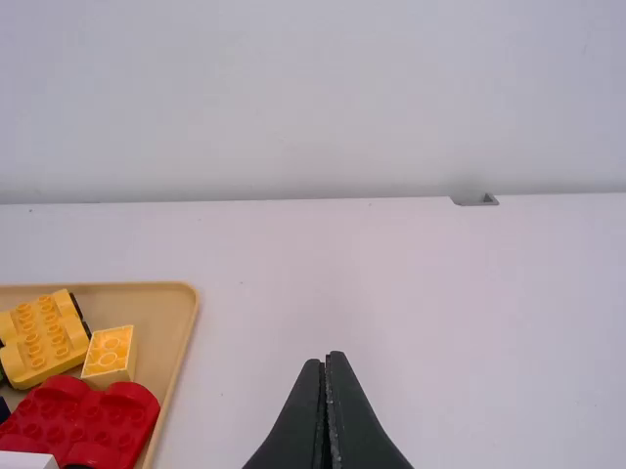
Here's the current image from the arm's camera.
Can you see whether the tan tray seen at (155,311) or the point at (318,131) is farther from the camera?
Answer:
the point at (318,131)
Tell me how far into the scene the point at (278,118) sits, measured from the camera. A rough figure will do.
Answer:
about 53 cm
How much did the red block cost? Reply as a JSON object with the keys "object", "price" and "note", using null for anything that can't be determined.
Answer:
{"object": "red block", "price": null, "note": "The price can't be told from the photo."}
how far between the point at (610,313) and the tan tray seen at (155,311)
A rough figure will do.
Answer:
about 44 cm
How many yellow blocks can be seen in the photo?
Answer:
Two yellow blocks can be seen.
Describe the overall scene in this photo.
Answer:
A mostly empty white tabletop stands against a plain pale background, with a tan tray of studded toy building blocks in the lower left. The dark tips of a gripper reach in from the bottom edge.
